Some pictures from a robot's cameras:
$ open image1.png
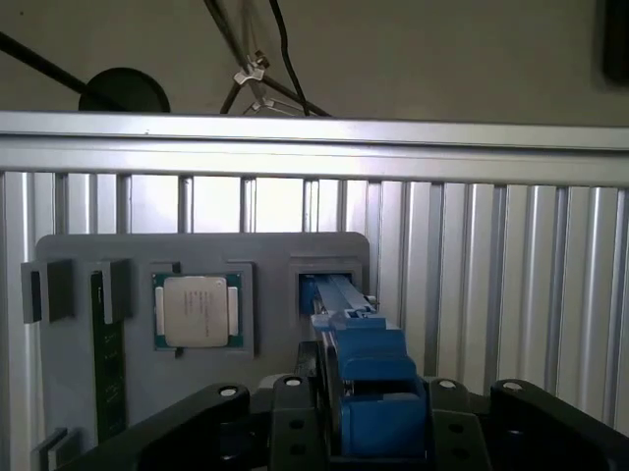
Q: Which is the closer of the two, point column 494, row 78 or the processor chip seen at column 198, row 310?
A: The processor chip seen at column 198, row 310.
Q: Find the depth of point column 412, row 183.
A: 10 in.
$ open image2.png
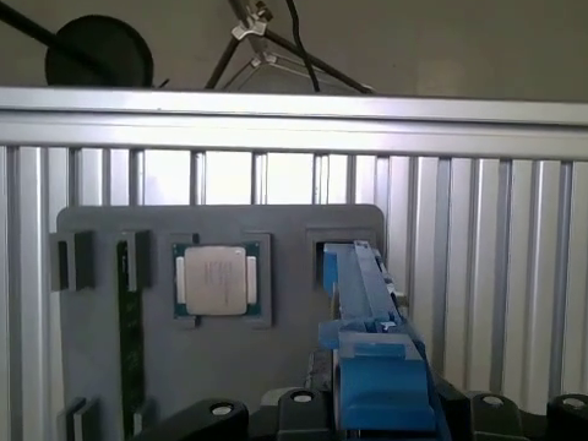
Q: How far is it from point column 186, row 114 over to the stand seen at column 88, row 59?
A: 36 in.
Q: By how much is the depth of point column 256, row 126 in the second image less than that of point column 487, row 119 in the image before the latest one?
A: 29 in.
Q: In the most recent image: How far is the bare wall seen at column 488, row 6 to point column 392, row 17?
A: 9 in.
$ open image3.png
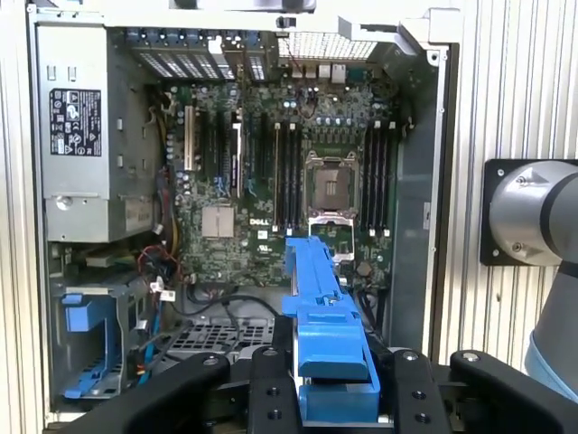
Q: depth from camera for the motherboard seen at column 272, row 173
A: 20 in.
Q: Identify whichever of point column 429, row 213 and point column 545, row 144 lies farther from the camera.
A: Point column 545, row 144.
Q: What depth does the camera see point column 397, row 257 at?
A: 20 in.
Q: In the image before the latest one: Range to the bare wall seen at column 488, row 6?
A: 43 in.
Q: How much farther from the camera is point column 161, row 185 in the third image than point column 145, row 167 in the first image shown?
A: 7 in.
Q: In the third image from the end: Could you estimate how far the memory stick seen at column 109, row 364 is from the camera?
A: 9 in.
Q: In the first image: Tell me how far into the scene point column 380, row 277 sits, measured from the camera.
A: 10 in.
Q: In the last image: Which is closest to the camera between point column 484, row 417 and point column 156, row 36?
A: Point column 484, row 417.
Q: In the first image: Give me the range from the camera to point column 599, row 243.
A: 10 in.
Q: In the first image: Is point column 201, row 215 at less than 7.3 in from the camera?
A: No.
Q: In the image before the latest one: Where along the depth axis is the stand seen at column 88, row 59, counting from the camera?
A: 43 in.
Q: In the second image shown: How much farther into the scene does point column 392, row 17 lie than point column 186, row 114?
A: 31 in.
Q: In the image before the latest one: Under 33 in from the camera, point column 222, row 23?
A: No.
